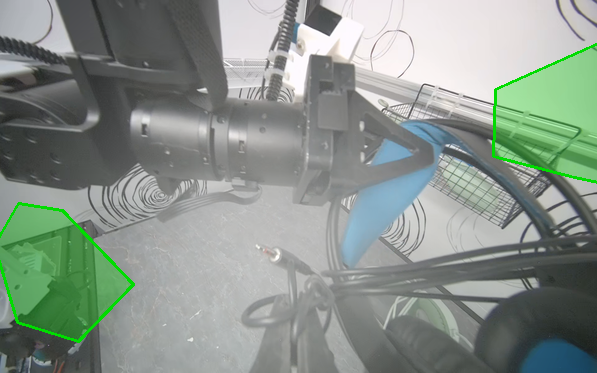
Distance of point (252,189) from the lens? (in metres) 0.136m
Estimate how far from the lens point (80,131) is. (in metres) 0.102m
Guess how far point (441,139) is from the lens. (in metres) 0.159m
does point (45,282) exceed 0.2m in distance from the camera yes
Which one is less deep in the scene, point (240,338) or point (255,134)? point (255,134)
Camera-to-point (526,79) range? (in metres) 0.383m
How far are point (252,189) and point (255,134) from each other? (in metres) 0.034m
